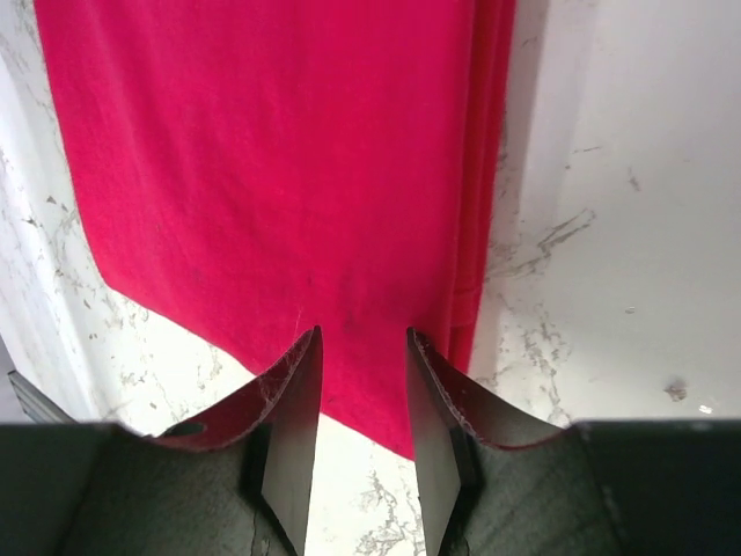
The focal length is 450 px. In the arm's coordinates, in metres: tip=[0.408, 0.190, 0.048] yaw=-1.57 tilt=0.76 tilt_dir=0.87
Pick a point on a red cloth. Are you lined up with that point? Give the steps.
Red cloth: pixel (281, 159)
Going straight down, the gripper lands at: (389, 322)
Error right in the image ≈ -0.046 m
Error up in the image ≈ 0.053 m
Image right, in the arm's axes = (cos(yaw), sin(yaw)) = (cos(-1.57), sin(-1.57)) = (0.001, -1.000)
Image up, in the arm's axes = (-sin(yaw), cos(yaw)) = (1.000, 0.001)
Move = error right × image right + error up × image up = -0.046 × (0.001, -1.000) + 0.053 × (1.000, 0.001) = (0.053, 0.046) m
Goal = tip + move = (0.408, 0.190) + (0.053, 0.046) = (0.461, 0.236) m
Distance to move = √(0.053² + 0.046²) = 0.070 m
Lined up (within 0.02 m)? 0.070 ≥ 0.02, so no
